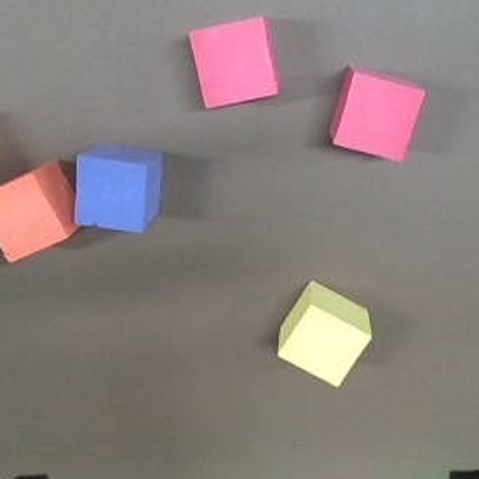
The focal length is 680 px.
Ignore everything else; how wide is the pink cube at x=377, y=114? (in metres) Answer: 0.064 meters.
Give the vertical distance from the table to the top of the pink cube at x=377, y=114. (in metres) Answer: 0.058 meters.
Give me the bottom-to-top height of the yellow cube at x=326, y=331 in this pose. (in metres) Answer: 0.058 meters.
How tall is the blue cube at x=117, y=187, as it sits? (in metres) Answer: 0.059 meters.
